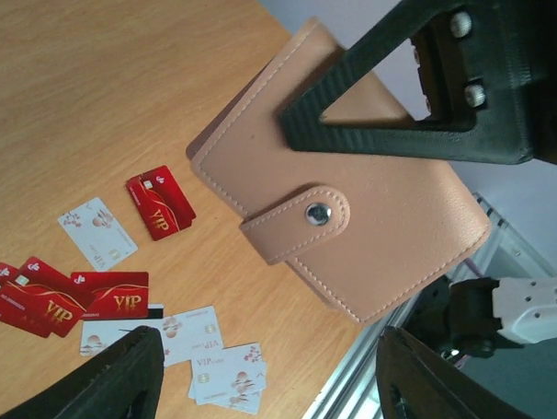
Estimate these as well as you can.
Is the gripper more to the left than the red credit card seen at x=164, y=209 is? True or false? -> false
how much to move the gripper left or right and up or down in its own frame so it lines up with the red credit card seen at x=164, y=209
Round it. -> left 14 centimeters / down 12 centimeters
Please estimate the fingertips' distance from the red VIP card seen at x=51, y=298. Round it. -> 38 centimeters
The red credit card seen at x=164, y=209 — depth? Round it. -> 47 centimeters
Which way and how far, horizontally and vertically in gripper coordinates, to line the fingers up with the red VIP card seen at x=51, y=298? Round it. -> left 24 centimeters / down 18 centimeters
